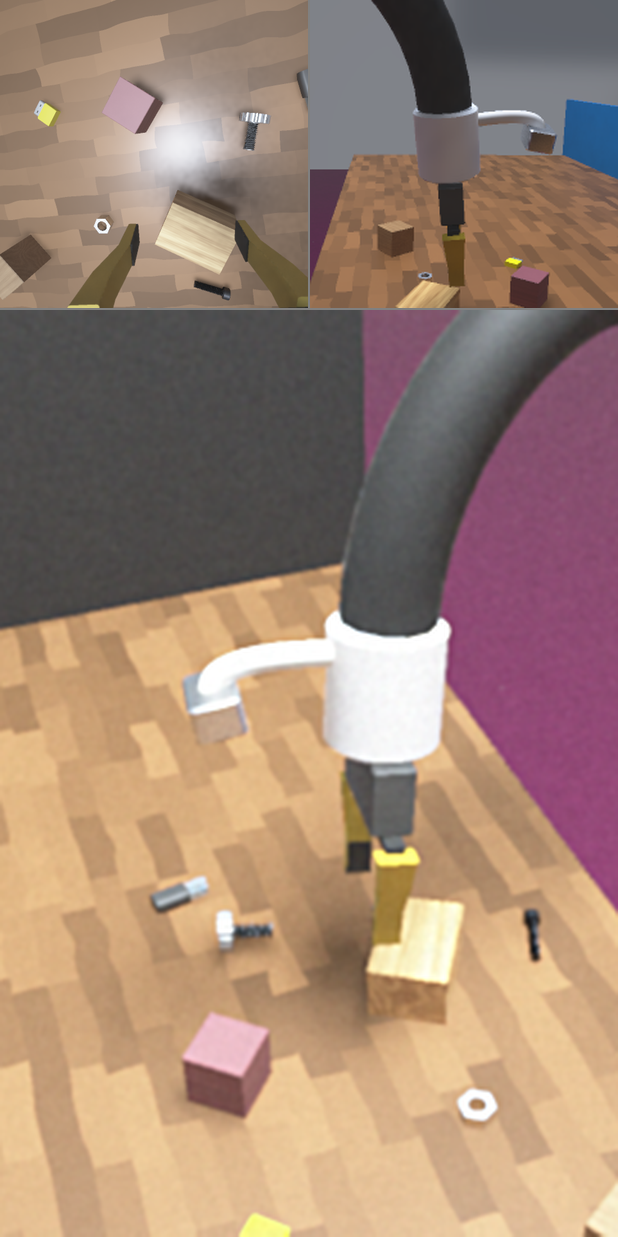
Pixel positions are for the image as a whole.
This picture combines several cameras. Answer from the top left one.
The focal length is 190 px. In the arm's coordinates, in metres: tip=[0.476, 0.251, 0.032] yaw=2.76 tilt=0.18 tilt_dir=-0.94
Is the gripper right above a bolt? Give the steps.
Bolt: pixel (253, 127)
Where the gripper would land: (191, 195)
Gap right in the image ≈ 0.062 m
Gap up in the image ≈ 0.079 m
Image right, in the arm's axes = (cos(yaw), sin(yaw)) = (cos(2.76), sin(2.76)) = (-0.928, 0.372)
Image up, in the arm's axes = (-sin(yaw), cos(yaw)) = (-0.372, -0.928)
Move = gap right * image right + gap up * image up = 0.062 * (-0.928, 0.372) + 0.079 * (-0.372, -0.928) = (-0.087, -0.050) m
Goal = tip + move = (0.476, 0.251) + (-0.087, -0.050) = (0.389, 0.201) m
Distance to move = sqrt((-0.087)^2 + (-0.050)^2) = 0.100 m
Lined up (within 0.02 m)? 0.100 >= 0.02, so no
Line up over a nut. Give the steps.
Nut: pixel (101, 226)
Where the gripper would land: (191, 195)
Gap right in the image ≈ -0.116 m
Gap up in the image ≈ -0.043 m
Image right, in the arm's axes = (cos(yaw), sin(yaw)) = (cos(2.76), sin(2.76)) = (-0.928, 0.372)
Image up, in the arm's axes = (-sin(yaw), cos(yaw)) = (-0.372, -0.928)
Move = gap right * image right + gap up * image up = -0.116 * (-0.928, 0.372) + (-0.043) * (-0.372, -0.928) = (0.124, -0.003) m
Goal = tip + move = (0.476, 0.251) + (0.124, -0.003) = (0.600, 0.248) m
Distance to move = sqrt(0.124^2 + (-0.003)^2) = 0.124 m
Lined up before the move (within 0.02 m)? 0.124 >= 0.02, so no
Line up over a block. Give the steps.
Block: pixel (198, 232)
Where the gripper would land: (191, 195)
Gap right in the image ≈ 0.007 m
Gap up in the image ≈ -0.024 m
Image right, in the arm's axes = (cos(yaw), sin(yaw)) = (cos(2.76), sin(2.76)) = (-0.928, 0.372)
Image up, in the arm's axes = (-sin(yaw), cos(yaw)) = (-0.372, -0.928)
Move = gap right * image right + gap up * image up = 0.007 * (-0.928, 0.372) + (-0.024) * (-0.372, -0.928) = (0.002, 0.025) m
Goal = tip + move = (0.476, 0.251) + (0.002, 0.025) = (0.478, 0.276) m
Distance to move = sqrt(0.002^2 + 0.025^2) = 0.025 m
Lined up before the move (within 0.02 m)? 0.025 >= 0.02, so no
